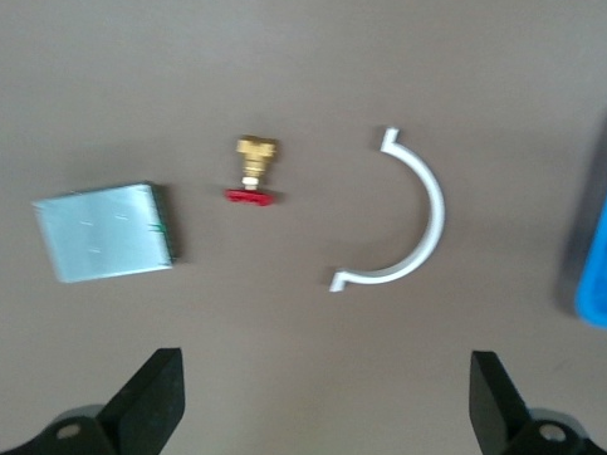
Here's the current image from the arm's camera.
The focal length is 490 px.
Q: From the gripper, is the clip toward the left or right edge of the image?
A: right
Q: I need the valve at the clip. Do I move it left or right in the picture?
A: right
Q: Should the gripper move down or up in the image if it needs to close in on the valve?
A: up
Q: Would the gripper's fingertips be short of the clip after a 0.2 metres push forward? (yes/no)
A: yes
